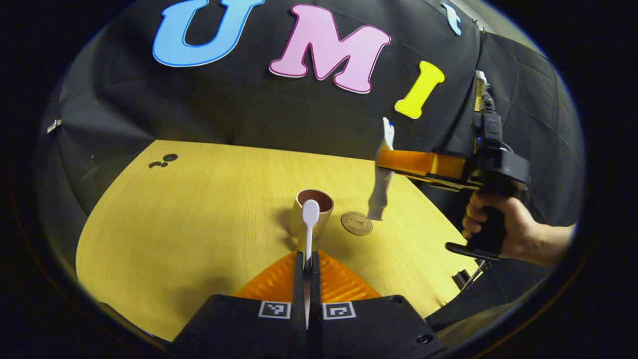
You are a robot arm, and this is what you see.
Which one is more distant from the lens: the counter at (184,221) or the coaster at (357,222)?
coaster
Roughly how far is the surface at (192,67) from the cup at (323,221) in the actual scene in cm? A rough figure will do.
59
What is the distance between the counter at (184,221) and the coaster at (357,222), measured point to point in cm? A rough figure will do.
42
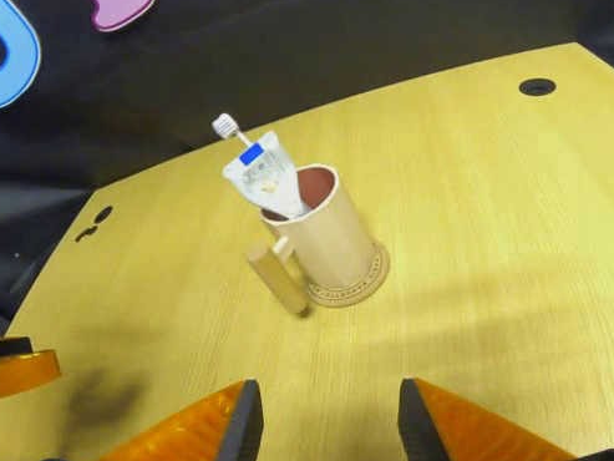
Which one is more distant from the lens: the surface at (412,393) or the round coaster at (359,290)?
round coaster at (359,290)
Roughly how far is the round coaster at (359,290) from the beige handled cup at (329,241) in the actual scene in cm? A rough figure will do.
7
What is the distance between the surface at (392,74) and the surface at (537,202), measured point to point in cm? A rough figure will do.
39
